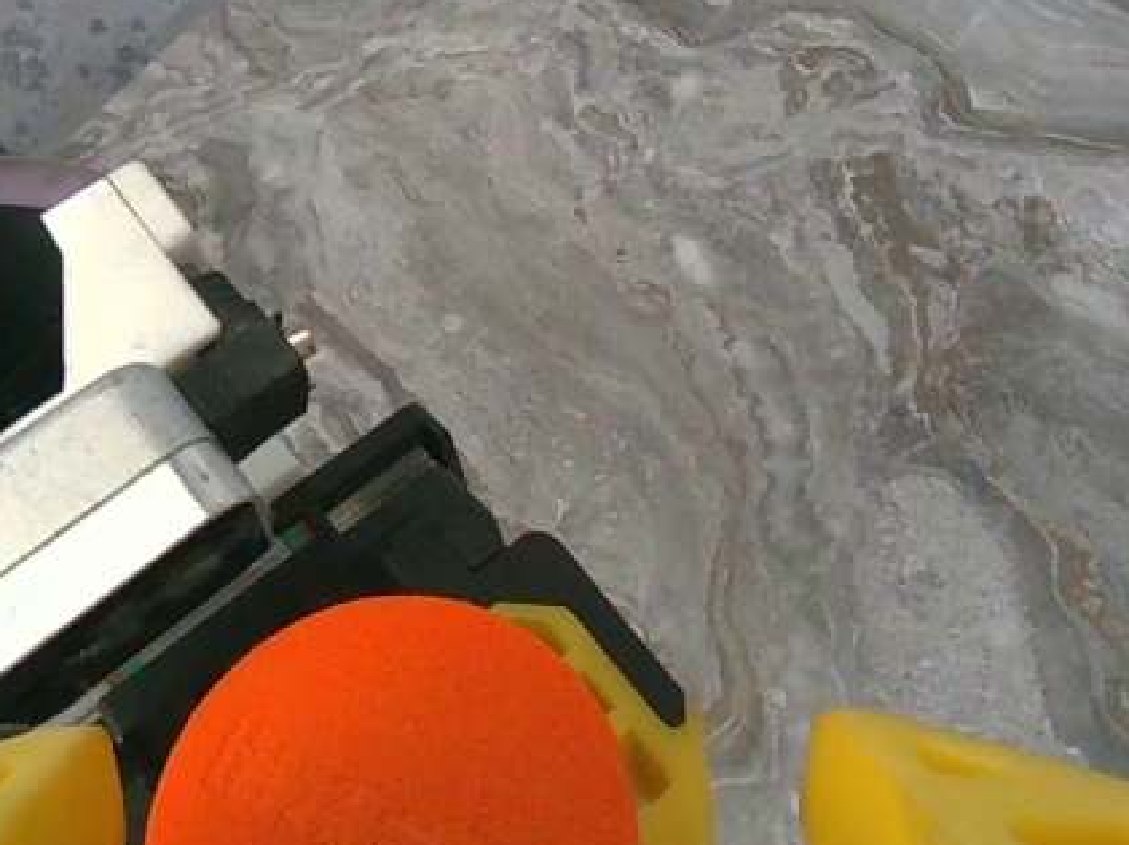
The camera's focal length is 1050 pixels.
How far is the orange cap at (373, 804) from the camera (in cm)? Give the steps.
Physical size ~ 4.6 cm
Edge pixels: (154, 804), (634, 804)
Size in pixels = 634 - 154 = 480 px
Depth = focal length * physical size / size in pixels = 1050 * 4.6 / 480 = 10.1 cm
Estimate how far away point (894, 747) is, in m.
0.08
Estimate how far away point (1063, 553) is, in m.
0.35
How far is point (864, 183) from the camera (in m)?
0.46
